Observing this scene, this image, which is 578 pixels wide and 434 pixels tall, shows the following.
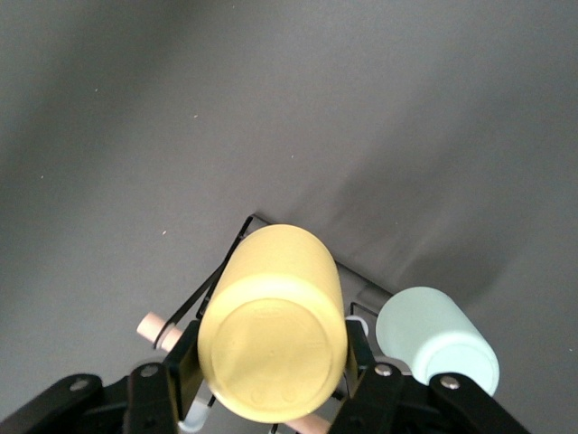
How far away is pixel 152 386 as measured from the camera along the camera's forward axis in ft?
0.346

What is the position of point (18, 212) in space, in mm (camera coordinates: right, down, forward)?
(-305, -6, 387)

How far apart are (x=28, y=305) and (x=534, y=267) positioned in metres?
0.566

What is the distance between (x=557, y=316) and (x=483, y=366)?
0.223 meters

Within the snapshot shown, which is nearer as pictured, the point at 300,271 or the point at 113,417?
the point at 113,417

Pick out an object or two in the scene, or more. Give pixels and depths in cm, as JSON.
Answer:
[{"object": "yellow cup", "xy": [272, 330], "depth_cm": 13.2}, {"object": "pale green cup", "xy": [438, 339], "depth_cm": 23.3}]

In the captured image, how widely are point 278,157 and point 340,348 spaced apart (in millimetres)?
265

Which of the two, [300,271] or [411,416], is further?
[300,271]

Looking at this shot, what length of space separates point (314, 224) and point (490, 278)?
7.85 inches

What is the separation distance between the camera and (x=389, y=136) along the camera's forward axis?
36.4 centimetres

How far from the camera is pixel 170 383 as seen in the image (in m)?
0.111

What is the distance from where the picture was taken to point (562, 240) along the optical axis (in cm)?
36.9

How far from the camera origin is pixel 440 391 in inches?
4.00

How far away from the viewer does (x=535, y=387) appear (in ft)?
1.268

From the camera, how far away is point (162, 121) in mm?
371

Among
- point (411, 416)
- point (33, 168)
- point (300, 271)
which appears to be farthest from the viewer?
point (33, 168)

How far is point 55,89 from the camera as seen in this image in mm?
371

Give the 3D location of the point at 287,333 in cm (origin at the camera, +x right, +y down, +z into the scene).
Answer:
(-0.1, 4.3, 13.1)
